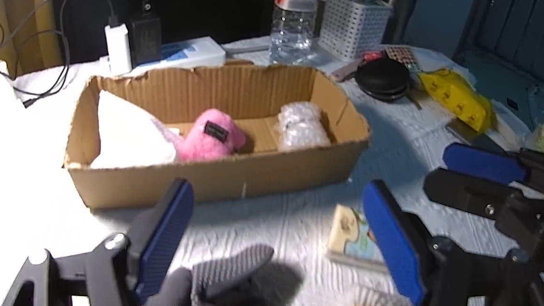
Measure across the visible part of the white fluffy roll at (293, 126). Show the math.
Real span ≈ 4.6 cm
Endpoints: (277, 128), (322, 123)
Span in the image = sqrt((322 - 277)^2 + (128 - 123)^2) = 45 px
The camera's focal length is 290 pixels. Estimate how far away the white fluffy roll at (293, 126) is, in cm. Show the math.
Distance from the camera = focal length * real span / span in the image = 290 * 4.6 / 45 = 29.6 cm
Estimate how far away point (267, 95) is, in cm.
33.6
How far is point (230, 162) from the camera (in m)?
0.203
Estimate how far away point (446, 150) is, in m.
0.167
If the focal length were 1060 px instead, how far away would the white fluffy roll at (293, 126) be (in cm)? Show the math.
Distance from the camera = focal length * real span / span in the image = 1060 * 4.6 / 45 = 108.4 cm
